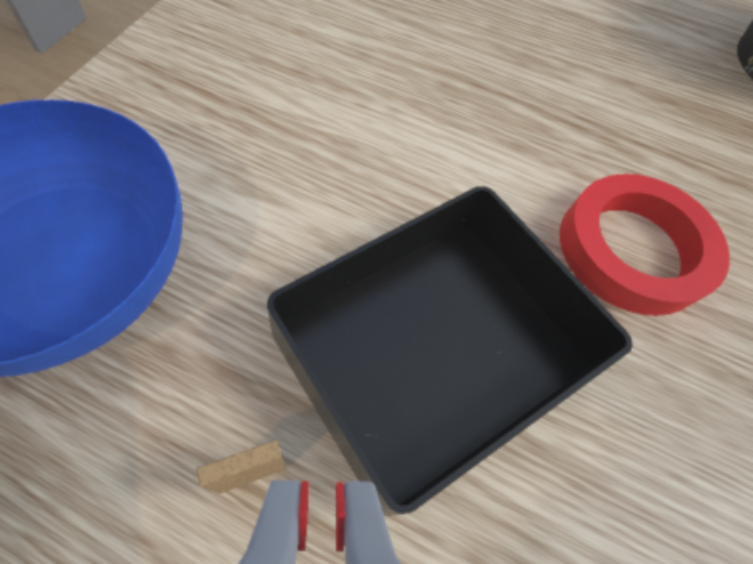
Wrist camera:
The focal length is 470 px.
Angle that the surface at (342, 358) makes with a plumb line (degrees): 90
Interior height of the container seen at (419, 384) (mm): 44
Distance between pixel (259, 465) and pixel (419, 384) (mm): 123
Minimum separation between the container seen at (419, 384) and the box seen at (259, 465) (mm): 32
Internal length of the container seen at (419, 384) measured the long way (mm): 172
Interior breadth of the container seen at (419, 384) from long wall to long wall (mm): 136
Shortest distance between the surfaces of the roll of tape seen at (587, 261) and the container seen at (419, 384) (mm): 40
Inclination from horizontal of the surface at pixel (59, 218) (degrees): 0
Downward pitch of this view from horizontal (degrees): 61
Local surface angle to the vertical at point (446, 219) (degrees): 0
